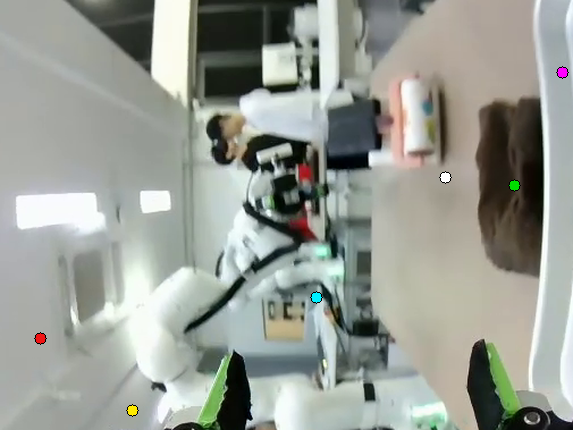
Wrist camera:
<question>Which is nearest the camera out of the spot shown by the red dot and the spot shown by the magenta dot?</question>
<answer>That's the spot shown by the magenta dot.</answer>
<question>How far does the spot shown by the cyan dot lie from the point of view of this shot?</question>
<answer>I'd estimate 304 centimeters.</answer>
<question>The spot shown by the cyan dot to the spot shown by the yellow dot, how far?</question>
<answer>Close to 199 centimeters.</answer>
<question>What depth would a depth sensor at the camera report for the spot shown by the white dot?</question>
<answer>Approximately 55 centimeters.</answer>
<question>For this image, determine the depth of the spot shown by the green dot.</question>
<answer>About 34 centimeters from the camera.</answer>
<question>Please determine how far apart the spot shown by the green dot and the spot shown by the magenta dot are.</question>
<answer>They're about 12 centimeters apart.</answer>
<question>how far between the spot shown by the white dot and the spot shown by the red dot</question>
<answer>The distance is about 248 centimeters.</answer>
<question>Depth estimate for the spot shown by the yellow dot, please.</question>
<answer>Looks like 327 centimeters.</answer>
